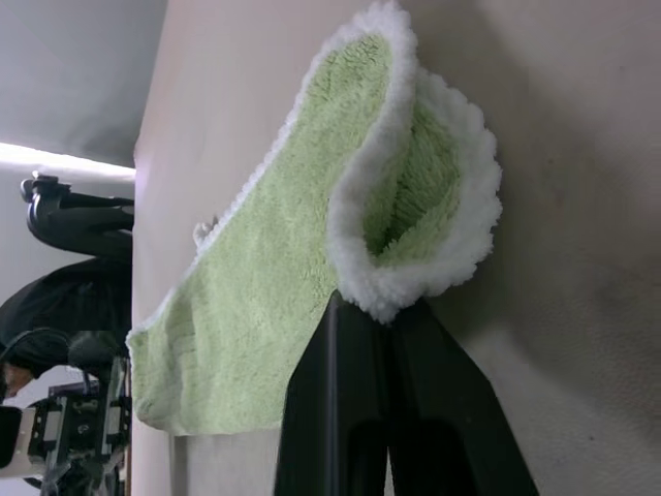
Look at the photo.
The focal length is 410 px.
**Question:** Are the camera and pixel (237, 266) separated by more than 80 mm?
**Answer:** yes

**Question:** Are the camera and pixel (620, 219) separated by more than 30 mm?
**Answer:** yes

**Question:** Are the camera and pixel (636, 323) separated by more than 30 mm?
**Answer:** yes

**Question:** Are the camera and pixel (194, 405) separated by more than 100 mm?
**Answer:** yes

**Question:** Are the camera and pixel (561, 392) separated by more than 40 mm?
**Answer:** yes

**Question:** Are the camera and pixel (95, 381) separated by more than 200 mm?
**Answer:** yes

